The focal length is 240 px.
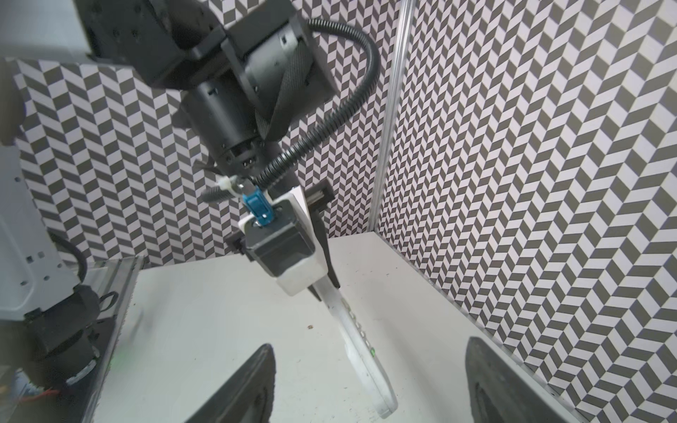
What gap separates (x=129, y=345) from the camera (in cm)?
42.4

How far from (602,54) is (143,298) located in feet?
3.13

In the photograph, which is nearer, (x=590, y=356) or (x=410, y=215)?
(x=590, y=356)

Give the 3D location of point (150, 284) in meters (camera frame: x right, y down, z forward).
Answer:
(-0.499, 0.141, 0.559)

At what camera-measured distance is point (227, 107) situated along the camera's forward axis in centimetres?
17.7

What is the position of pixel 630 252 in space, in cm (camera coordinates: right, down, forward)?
(41.4, 4.3, 35.9)

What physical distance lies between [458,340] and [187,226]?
75.7 centimetres

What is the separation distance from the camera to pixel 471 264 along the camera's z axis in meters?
0.59

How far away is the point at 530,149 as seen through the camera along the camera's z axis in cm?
45.7

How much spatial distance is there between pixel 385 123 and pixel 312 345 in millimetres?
674

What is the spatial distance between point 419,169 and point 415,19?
0.39 metres

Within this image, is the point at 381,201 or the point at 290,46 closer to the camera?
the point at 290,46

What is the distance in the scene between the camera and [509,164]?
19.32 inches

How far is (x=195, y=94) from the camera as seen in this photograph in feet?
0.57

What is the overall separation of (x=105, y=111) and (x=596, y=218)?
37.25 inches

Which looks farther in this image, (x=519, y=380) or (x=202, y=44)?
(x=202, y=44)

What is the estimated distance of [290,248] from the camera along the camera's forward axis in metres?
0.13

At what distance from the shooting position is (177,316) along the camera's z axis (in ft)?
1.61

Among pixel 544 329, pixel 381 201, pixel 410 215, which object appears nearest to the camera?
pixel 544 329

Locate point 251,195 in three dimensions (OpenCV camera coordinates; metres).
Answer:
(-0.059, -0.013, 0.130)

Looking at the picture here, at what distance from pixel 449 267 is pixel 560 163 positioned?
1.083ft

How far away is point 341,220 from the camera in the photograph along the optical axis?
0.91 meters

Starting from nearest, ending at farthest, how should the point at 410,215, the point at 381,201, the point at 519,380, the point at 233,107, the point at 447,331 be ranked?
the point at 519,380 → the point at 233,107 → the point at 447,331 → the point at 410,215 → the point at 381,201
